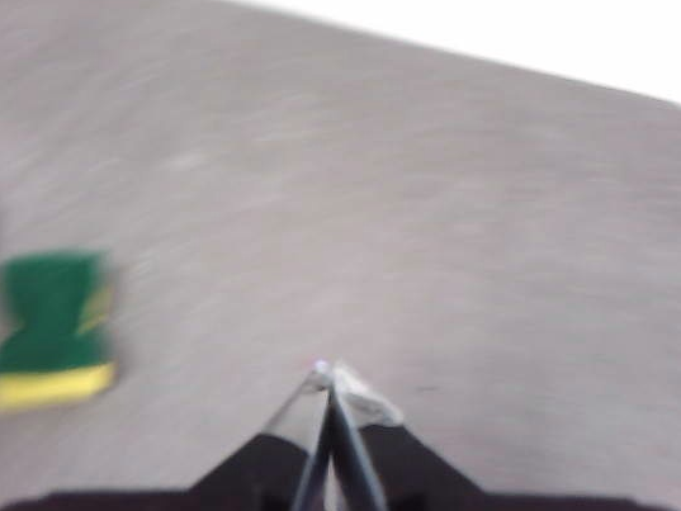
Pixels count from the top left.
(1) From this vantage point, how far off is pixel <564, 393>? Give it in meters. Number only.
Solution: 0.444
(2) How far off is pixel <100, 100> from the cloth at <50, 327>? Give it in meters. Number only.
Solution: 0.300
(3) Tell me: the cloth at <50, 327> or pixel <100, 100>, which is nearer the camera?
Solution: cloth at <50, 327>
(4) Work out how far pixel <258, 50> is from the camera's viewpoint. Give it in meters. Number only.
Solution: 0.696
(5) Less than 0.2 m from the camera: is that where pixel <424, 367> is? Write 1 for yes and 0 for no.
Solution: 0
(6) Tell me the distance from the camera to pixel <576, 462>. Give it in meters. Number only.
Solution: 0.406
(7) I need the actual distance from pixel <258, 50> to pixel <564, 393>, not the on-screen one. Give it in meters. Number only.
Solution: 0.514
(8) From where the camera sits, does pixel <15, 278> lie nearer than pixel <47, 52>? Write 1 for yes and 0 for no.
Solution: 1
